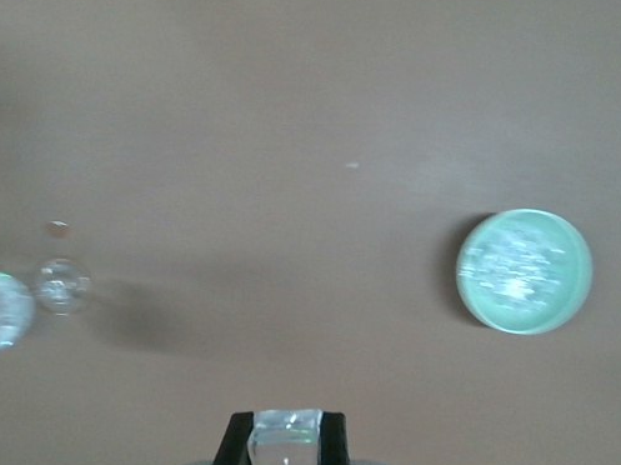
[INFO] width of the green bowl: 14.6 cm.
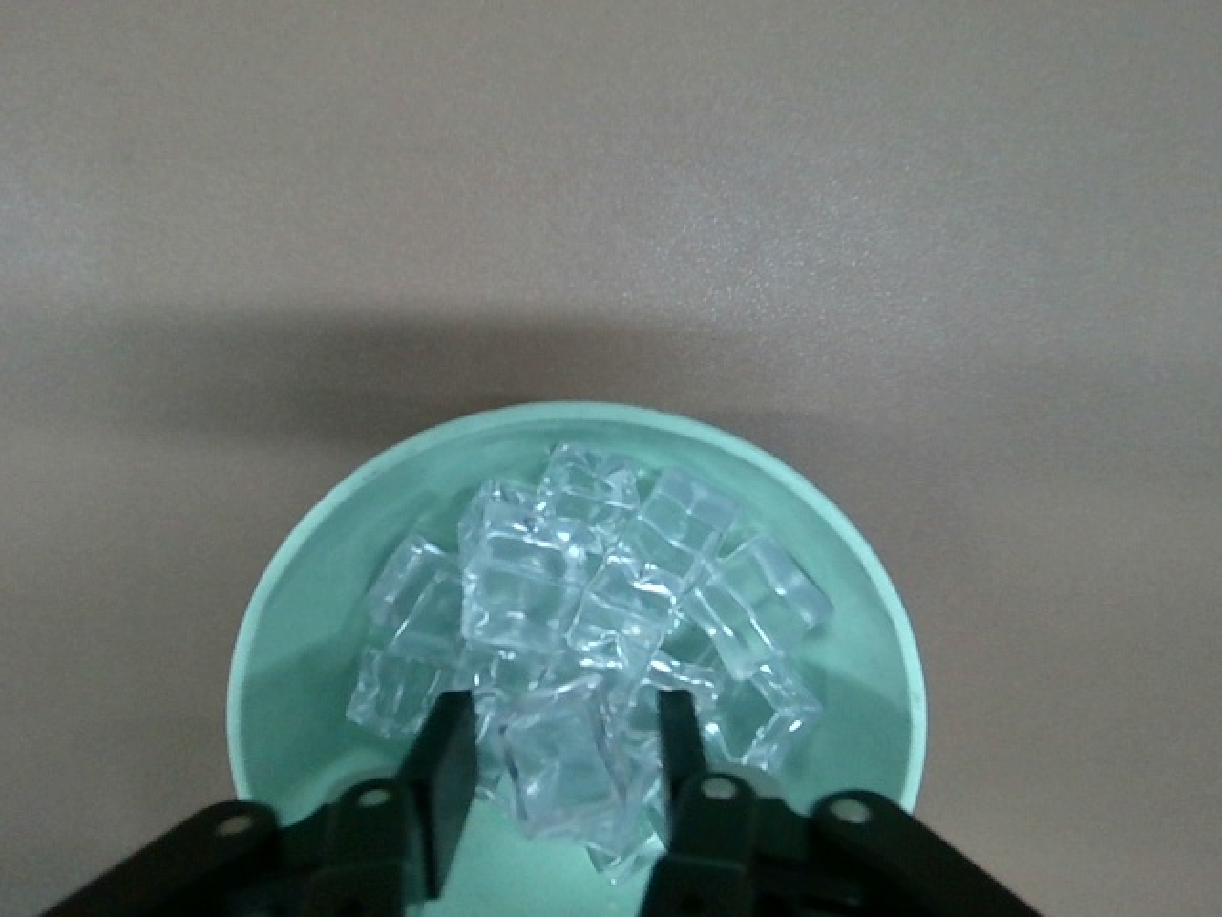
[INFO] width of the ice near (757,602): 2.5 cm.
